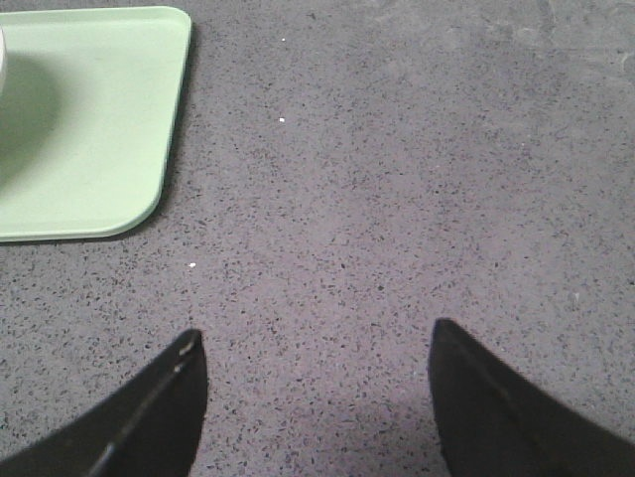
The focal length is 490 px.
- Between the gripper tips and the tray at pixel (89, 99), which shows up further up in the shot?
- the tray at pixel (89, 99)
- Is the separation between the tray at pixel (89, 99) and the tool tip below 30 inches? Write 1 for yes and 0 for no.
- 1
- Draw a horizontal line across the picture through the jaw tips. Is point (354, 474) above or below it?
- below
